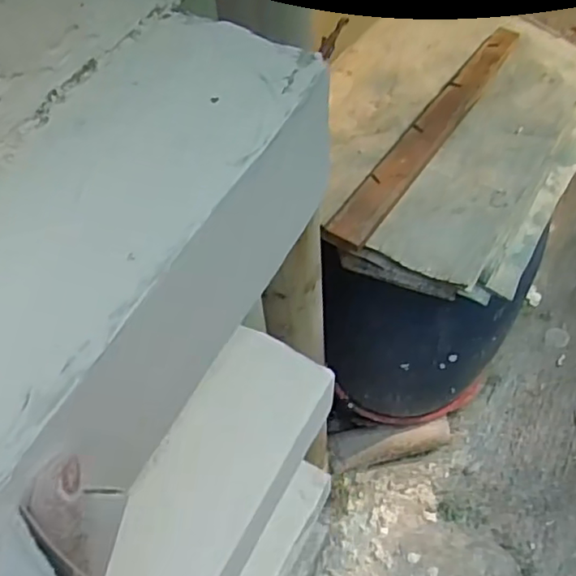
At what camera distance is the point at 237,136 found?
0.220m

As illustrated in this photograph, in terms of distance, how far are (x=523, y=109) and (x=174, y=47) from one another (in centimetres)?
82.3

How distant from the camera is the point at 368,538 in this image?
1391mm

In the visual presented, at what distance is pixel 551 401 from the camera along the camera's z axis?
1.561 meters

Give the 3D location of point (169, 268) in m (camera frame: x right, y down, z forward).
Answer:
(-0.038, -0.006, 0.194)

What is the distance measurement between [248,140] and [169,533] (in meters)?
0.306

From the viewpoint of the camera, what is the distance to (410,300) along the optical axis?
109.0 centimetres

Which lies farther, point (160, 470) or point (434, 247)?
point (434, 247)

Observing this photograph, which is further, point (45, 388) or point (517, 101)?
point (517, 101)

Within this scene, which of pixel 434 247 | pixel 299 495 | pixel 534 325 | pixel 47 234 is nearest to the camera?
pixel 47 234

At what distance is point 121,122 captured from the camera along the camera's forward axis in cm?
22.8

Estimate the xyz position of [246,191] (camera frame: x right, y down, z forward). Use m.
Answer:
(-0.015, -0.035, 0.220)

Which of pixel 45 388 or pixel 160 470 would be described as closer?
pixel 45 388

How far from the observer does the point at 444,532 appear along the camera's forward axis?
54.13 inches

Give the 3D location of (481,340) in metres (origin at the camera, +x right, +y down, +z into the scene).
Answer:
(0.354, 0.096, 1.127)

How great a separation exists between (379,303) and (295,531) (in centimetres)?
55.3

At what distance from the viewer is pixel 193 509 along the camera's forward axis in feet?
1.410

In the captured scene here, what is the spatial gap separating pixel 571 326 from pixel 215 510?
1.486 m

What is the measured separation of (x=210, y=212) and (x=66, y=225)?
0.157 feet

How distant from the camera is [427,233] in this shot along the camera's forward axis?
31.13 inches

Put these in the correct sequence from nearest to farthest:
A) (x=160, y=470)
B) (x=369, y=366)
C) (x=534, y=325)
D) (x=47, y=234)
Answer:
(x=47, y=234) < (x=160, y=470) < (x=369, y=366) < (x=534, y=325)

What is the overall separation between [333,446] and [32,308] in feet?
4.503

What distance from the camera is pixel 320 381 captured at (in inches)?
18.49
